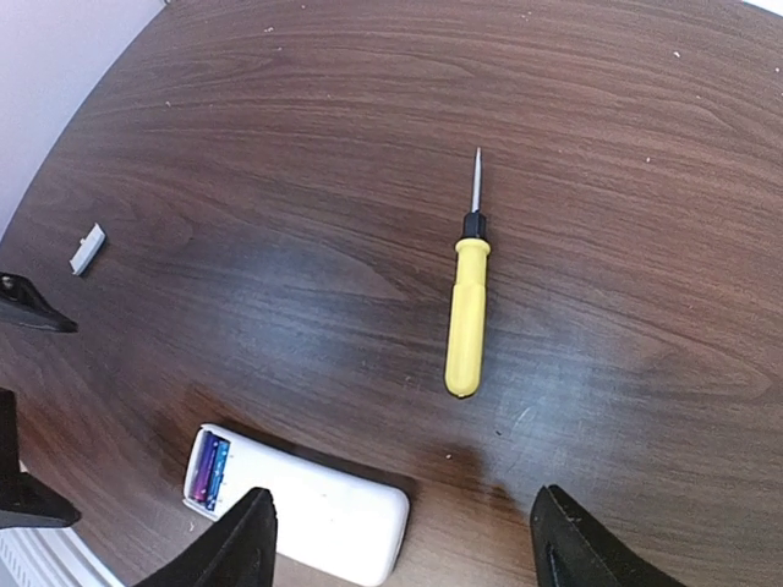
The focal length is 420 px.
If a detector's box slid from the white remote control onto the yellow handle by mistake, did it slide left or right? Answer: Right
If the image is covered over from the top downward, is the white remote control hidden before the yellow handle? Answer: No
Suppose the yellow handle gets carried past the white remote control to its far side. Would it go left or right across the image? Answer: Left
